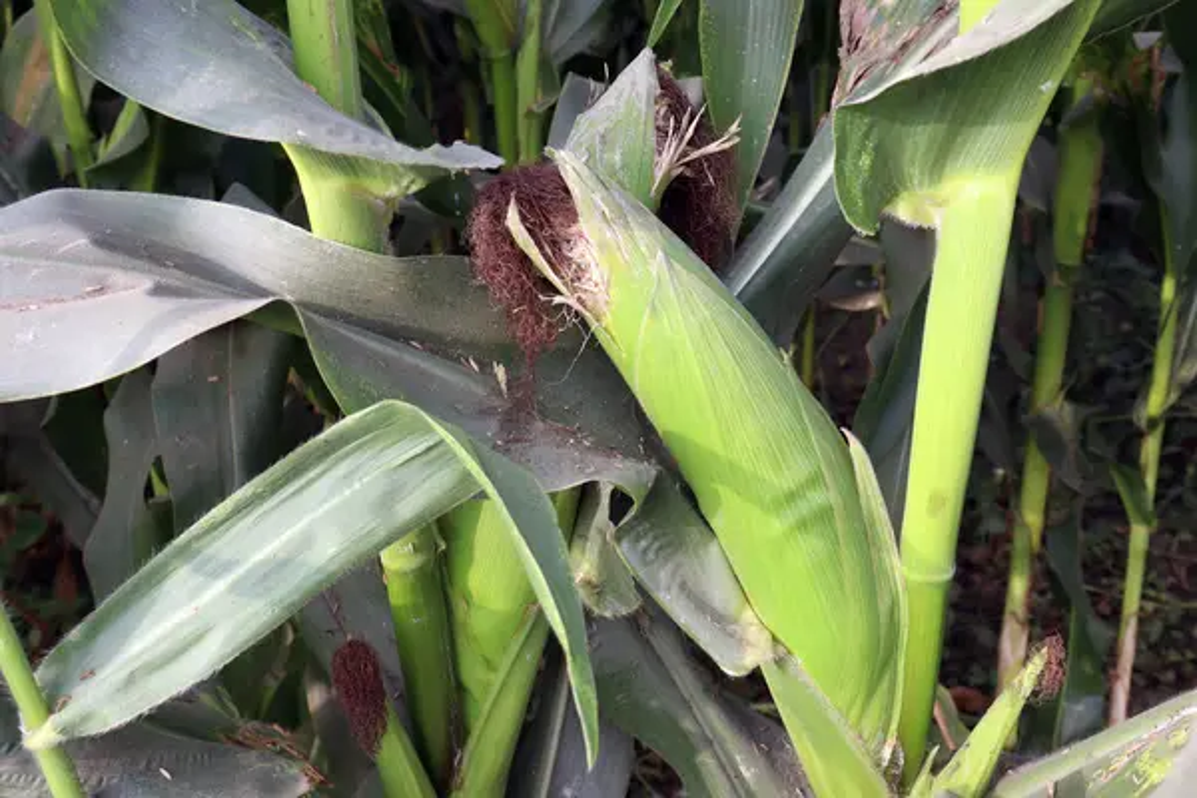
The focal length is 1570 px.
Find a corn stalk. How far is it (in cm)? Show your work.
Location: (1052, 370)
Edge pixels: (1004, 681), (1088, 82)
Size in pixels = √((1088 − 1004)² + (681 − 82)²) = 605 px
True size ≈ 43.7 cm
Depth = focal length × true size ÷ size in pixels = 1570 × 43.7 ÷ 605 = 113.4 cm
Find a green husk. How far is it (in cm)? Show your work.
Location: (743, 445)
Edge pixels: (563, 152), (892, 733)
Size in pixels = √((892 − 563)² + (733 − 152)²) = 668 px
True size ≈ 24.2 cm
Depth = focal length × true size ÷ size in pixels = 1570 × 24.2 ÷ 668 = 56.9 cm
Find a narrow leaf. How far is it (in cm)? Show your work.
Location: (294, 565)
Edge pixels: (38, 669), (525, 473)
Size in pixels = √((525 − 38)² + (669 − 473)²) = 525 px
True size ≈ 17.6 cm
Depth = focal length × true size ÷ size in pixels = 1570 × 17.6 ÷ 525 = 52.6 cm
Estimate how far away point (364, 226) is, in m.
0.61
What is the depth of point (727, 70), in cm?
67.7
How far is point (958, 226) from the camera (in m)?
0.57
